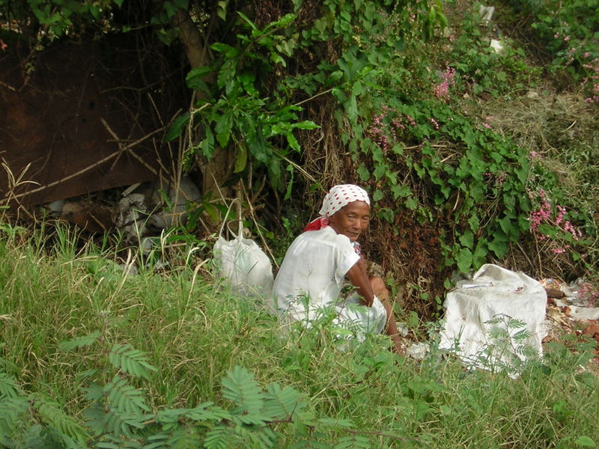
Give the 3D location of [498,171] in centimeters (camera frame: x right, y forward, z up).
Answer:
(138, 499, 37)

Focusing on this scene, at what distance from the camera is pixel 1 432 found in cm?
228

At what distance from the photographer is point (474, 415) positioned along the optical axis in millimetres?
3105

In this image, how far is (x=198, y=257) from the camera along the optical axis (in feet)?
14.9

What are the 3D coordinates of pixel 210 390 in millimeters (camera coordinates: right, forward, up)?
(-352, 2822, -652)

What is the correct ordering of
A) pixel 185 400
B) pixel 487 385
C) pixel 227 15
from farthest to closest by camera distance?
pixel 227 15 → pixel 487 385 → pixel 185 400

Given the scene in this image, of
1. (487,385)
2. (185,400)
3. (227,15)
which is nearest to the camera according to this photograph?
(185,400)

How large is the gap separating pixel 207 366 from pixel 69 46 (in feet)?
8.73

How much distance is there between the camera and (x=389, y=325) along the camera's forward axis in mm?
4020

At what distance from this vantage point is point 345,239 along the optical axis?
3895mm

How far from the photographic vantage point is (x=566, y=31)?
6918 millimetres

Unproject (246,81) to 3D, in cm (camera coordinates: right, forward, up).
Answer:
(-32, 429, 85)

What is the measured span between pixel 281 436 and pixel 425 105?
342cm

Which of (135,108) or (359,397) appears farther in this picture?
(135,108)

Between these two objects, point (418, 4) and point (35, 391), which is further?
point (418, 4)

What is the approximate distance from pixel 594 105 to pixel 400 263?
2.62 m

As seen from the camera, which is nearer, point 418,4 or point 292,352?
point 292,352

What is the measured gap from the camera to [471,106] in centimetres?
595

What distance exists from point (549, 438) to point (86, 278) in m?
2.24

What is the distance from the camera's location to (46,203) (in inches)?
187

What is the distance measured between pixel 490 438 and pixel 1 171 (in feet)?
11.0

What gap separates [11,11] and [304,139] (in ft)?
6.24

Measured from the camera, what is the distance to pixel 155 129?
4906mm
